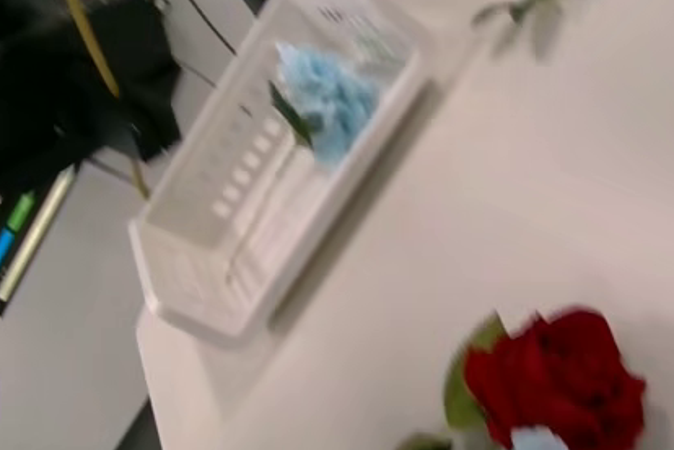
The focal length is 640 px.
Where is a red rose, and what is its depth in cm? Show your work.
Location: (573, 375)
Edges: (490, 430), (622, 365)
Size in pixels = √((622 − 490)² + (430 − 365)²) = 147 px
Actual size ≈ 7.0 cm
Depth = focal length × actual size ÷ size in pixels = 640 × 7.0 ÷ 147 = 30.5 cm
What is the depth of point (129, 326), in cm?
261.6
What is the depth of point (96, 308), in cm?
252.3
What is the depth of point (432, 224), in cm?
52.4
